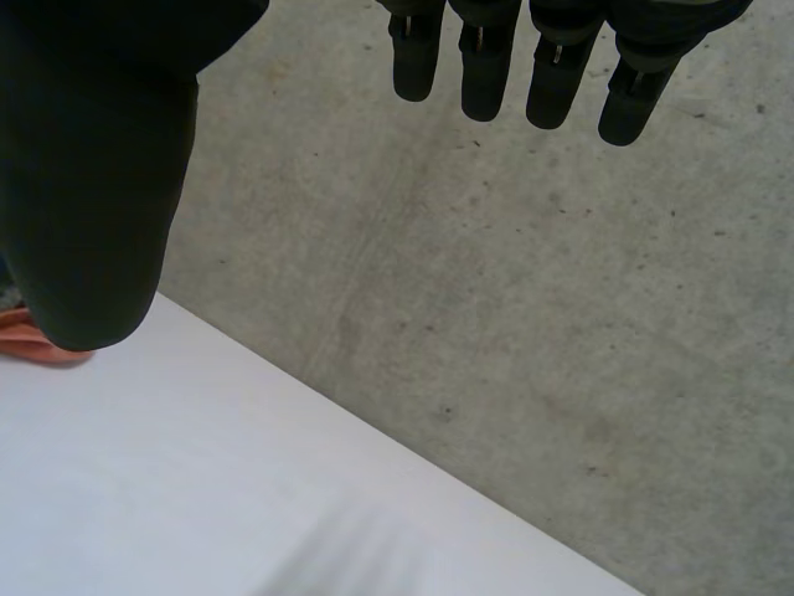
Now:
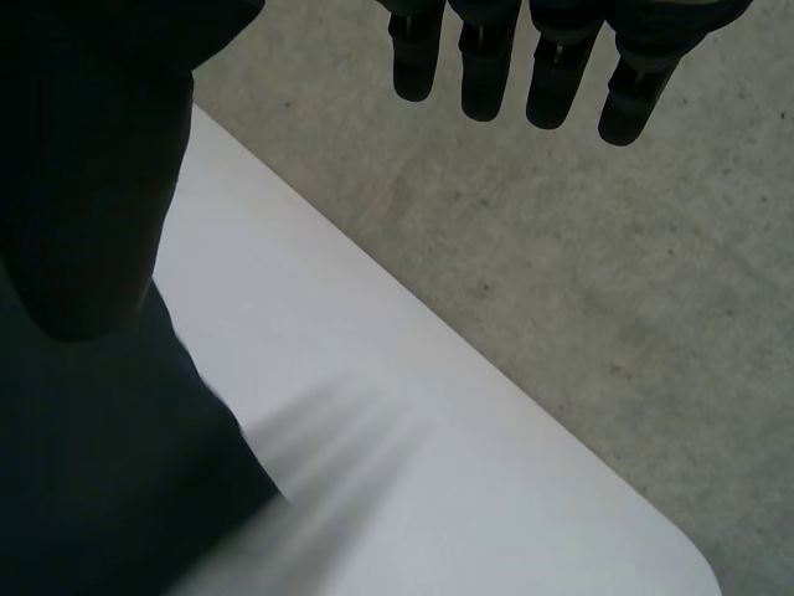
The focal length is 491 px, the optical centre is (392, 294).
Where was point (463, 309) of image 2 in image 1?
[430, 436]
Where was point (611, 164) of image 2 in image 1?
[538, 275]
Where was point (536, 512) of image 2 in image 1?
out of view
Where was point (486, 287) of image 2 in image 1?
[449, 409]
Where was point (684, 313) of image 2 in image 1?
[640, 402]
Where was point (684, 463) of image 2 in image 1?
[682, 555]
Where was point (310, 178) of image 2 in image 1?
[255, 329]
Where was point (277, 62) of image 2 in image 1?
[206, 224]
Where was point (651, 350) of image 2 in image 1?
[620, 444]
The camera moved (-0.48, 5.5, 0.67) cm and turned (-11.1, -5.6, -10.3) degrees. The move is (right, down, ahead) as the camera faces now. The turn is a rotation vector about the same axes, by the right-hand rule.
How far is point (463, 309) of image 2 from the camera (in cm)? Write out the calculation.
Same point in image 1: (430, 436)
Lens distortion: small
With the camera's turn undone = (430, 436) rotated by (11.1, 5.6, 10.3) degrees = (459, 347)
Disparity in y = 347 − 309 = 38 px
Pixels from centre = 347 − 294 = 53 px
Depth = (focal length × move down − pixels from centre × move ahead) ÷ disparity = (491 × 5.5 − 53 × 0.67) ÷ 38 = (2700.5 − 35.51) ÷ 38 = 2664.99 ÷ 38 = 70.1 cm
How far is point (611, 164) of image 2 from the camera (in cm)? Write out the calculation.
Same point in image 1: (538, 275)
Lens distortion: small
With the camera's turn undone = (538, 275) rotated by (11.1, 5.6, 10.3) degrees = (606, 209)
Disparity in y = 209 − 164 = 45 px
Pixels from centre = 209 − 294 = -85 px
Depth = (focal length × move down − pixels from centre × move ahead) ÷ disparity = (491 × 5.5 − (-85) × 0.67) ÷ 45 = (2700.5 − (-56.95)) ÷ 45 = 2757.45 ÷ 45 = 61.3 cm
